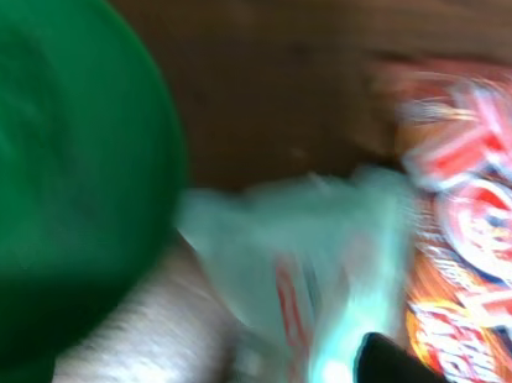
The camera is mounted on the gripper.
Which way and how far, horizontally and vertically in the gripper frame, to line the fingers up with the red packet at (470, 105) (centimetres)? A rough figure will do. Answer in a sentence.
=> Aligning the claw with the red packet at (470, 105) in the tool frame takes 10 centimetres to the right and 4 centimetres up.
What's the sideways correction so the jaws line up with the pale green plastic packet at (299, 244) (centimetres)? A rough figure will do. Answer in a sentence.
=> For the fingers to line up with the pale green plastic packet at (299, 244), the hand should shift 3 centimetres to the right.
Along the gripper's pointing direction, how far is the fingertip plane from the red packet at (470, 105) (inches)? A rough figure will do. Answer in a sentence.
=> The gripper's remaining advance to be level with the red packet at (470, 105) is 3 inches.
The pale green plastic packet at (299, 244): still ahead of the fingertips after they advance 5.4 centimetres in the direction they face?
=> No
